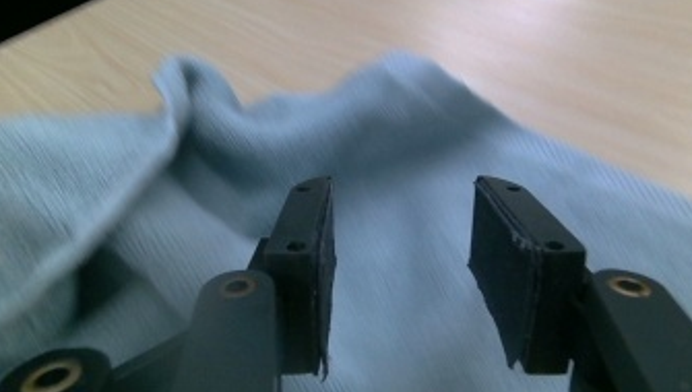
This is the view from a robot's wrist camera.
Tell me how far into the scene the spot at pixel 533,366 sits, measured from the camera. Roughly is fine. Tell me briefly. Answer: Somewhere near 3 inches.
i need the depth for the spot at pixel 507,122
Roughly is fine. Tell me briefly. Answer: Around 10 inches.
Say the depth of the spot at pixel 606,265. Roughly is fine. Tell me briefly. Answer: About 7 inches.
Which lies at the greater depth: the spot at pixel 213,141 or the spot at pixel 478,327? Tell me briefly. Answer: the spot at pixel 213,141
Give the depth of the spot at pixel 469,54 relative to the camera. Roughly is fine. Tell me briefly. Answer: Around 12 inches.
